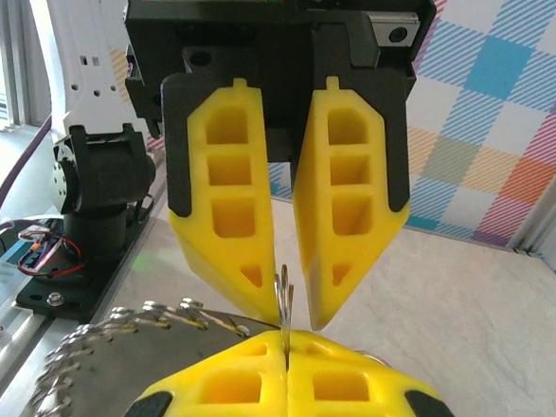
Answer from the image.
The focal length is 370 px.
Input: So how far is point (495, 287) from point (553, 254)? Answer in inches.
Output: 10.3
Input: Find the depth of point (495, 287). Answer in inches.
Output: 22.9
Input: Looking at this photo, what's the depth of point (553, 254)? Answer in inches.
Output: 29.0
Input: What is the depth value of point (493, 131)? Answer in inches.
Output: 26.8
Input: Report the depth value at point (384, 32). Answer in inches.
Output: 4.9
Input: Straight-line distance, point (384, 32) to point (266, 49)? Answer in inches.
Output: 1.7
